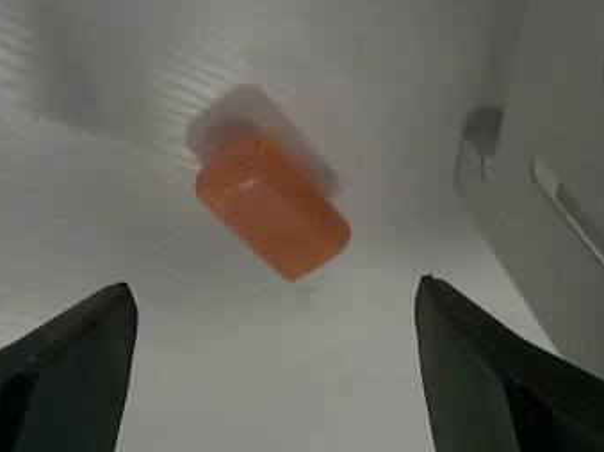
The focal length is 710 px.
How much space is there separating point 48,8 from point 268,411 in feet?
0.535

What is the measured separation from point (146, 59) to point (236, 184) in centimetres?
3.5

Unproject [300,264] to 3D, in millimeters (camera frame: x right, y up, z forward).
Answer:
(0, -10, 186)

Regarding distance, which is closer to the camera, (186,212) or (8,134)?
(8,134)

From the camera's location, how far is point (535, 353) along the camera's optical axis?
0.333 feet

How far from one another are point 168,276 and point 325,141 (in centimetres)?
6.1

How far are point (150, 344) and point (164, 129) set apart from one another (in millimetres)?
79

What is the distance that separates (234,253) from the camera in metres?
0.203

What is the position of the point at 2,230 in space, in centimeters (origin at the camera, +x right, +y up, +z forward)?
(-7.7, -0.1, 18.0)

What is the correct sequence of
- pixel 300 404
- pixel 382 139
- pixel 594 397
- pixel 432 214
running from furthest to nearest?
pixel 300 404 > pixel 432 214 > pixel 382 139 > pixel 594 397

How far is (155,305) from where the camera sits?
209 millimetres

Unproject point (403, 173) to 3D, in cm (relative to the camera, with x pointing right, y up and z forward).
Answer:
(2.8, 1.5, 19.7)

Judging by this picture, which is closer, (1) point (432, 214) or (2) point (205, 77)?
(2) point (205, 77)

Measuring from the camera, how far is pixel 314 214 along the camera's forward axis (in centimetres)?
17.8

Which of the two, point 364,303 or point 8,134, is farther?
point 364,303

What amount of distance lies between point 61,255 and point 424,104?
0.105 meters

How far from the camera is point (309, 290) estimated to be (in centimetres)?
21.9

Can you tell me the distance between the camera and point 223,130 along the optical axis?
0.175m

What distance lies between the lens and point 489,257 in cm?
22.7

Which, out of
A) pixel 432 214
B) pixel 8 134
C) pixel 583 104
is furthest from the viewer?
pixel 432 214

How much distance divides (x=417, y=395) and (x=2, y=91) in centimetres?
18.5

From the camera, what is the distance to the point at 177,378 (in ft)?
0.764

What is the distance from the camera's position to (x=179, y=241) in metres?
0.195
